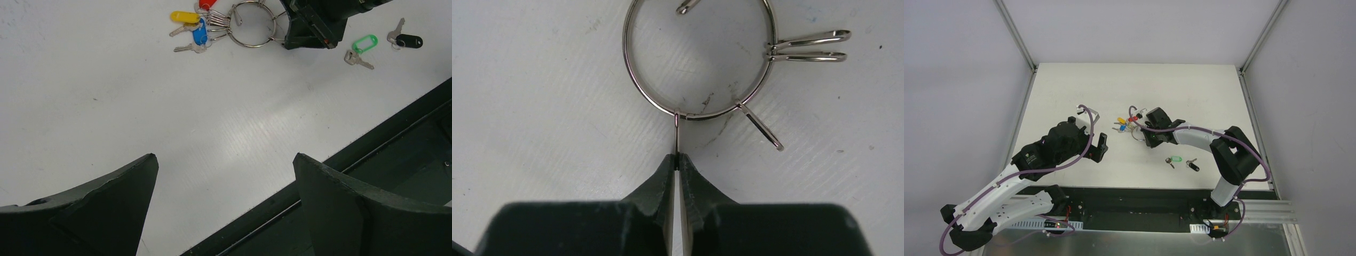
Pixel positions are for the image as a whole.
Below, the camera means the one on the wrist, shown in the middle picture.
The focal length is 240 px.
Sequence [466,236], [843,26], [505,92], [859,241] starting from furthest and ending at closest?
[466,236], [505,92], [843,26], [859,241]

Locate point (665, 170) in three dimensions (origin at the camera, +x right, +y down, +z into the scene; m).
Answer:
(-0.006, 0.020, 0.110)

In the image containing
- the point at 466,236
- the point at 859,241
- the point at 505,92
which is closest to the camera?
the point at 859,241

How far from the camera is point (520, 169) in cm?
17.2

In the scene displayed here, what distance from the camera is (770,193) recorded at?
15.4cm

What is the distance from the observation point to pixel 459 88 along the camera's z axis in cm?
15.8

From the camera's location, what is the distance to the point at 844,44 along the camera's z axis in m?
0.123

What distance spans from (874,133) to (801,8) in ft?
0.273

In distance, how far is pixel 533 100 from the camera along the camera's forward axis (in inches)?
6.07

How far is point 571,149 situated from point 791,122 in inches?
5.63

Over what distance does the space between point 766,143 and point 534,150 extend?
158 millimetres

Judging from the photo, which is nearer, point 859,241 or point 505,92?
point 859,241

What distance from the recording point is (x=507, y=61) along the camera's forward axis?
0.148m

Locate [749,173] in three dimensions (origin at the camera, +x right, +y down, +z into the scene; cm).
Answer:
(4.6, 2.9, 15.1)

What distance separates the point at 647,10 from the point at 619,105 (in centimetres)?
5.7

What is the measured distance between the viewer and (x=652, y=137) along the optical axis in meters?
0.152

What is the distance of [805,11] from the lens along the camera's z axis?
0.395ft

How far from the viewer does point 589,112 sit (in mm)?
152

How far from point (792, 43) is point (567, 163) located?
161 millimetres

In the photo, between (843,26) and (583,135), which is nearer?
(843,26)

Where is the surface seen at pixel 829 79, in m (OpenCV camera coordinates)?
(0.084, -0.027, 0.129)

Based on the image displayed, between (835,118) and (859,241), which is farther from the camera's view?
(835,118)

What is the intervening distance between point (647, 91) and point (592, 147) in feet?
0.182
